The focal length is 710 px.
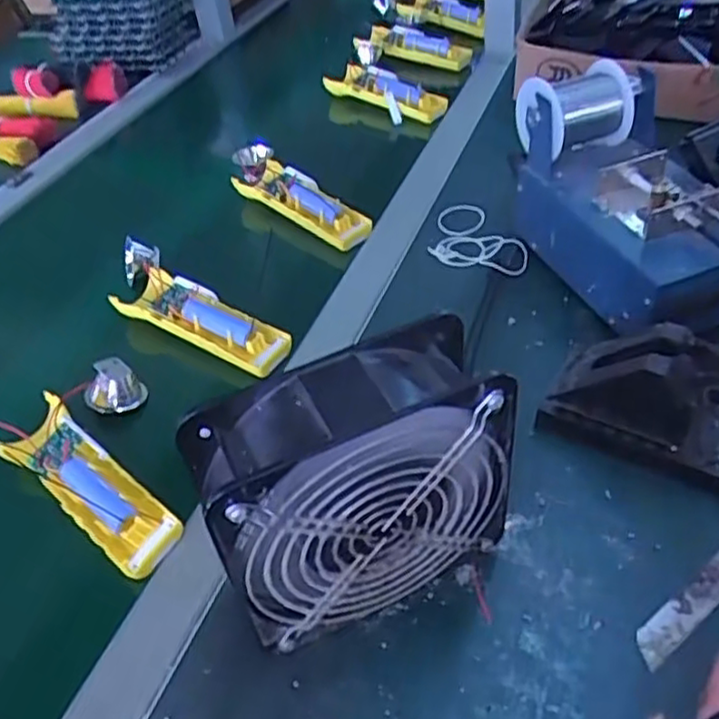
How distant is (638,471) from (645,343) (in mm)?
80

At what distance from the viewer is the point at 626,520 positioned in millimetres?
422

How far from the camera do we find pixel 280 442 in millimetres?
305

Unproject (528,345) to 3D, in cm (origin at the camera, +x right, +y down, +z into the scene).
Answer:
(12.7, -1.1, 53.1)

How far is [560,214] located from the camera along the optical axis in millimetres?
549

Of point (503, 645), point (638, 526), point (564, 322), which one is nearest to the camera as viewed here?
point (503, 645)

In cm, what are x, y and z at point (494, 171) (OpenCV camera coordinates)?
(11.9, -16.6, 62.4)

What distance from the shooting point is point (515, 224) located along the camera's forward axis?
60.2 cm

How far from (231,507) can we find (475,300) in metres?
0.35

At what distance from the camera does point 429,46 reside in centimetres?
90.7

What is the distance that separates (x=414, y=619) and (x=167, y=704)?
13.6 centimetres

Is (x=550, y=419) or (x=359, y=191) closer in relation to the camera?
(x=550, y=419)

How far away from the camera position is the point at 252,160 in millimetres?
733

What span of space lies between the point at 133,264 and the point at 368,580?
38.2 centimetres

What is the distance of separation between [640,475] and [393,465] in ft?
0.68

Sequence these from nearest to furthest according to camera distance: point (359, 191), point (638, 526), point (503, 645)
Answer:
point (503, 645), point (638, 526), point (359, 191)

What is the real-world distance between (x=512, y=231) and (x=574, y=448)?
222mm

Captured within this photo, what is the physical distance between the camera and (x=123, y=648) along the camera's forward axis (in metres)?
0.40

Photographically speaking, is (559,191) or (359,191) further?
(359,191)

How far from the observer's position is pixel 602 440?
458 millimetres

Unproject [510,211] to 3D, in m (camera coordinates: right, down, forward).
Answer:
(0.129, -0.126, 0.603)

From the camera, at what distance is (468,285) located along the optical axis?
1.949 ft
